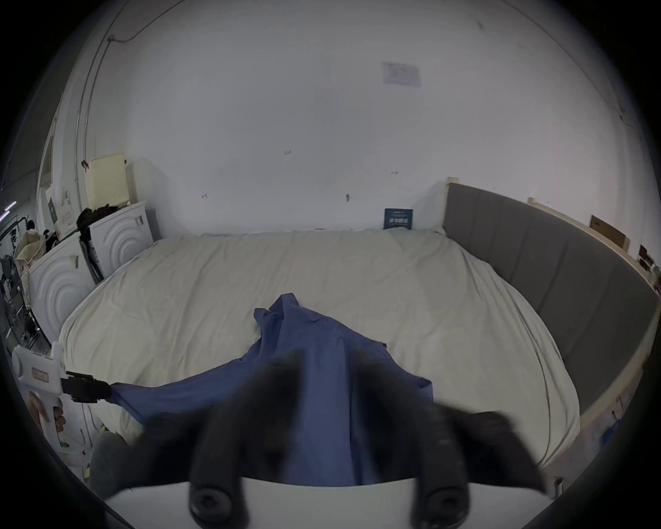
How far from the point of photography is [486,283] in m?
0.498

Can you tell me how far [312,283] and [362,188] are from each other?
72.0cm

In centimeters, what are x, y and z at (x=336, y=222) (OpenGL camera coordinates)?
(3.6, 25.8, -117.1)

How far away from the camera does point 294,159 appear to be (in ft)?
3.331

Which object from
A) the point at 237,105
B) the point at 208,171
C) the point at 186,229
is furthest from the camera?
the point at 186,229

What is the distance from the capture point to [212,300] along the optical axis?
1.724 ft

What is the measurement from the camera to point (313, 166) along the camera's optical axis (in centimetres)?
103.1

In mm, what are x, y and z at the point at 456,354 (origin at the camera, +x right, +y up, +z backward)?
(272, -193, -337)

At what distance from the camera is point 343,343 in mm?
357

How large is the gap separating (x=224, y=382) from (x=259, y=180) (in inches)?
43.60

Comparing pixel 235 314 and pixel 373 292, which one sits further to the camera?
pixel 373 292

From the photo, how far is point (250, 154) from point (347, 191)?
2.088 feet

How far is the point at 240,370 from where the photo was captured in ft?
1.074

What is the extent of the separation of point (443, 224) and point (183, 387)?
1.285 metres

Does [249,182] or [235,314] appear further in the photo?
[249,182]

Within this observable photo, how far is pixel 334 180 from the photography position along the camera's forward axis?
1.061 meters

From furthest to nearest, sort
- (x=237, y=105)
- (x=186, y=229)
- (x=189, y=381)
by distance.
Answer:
(x=186, y=229) → (x=237, y=105) → (x=189, y=381)

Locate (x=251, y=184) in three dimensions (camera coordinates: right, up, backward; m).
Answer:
(-0.494, 0.499, -1.093)

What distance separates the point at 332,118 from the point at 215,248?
0.944 metres

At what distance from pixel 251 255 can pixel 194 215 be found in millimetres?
836

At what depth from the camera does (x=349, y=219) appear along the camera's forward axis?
3.796 ft

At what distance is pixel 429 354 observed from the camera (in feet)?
1.152

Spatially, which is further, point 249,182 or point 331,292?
point 249,182
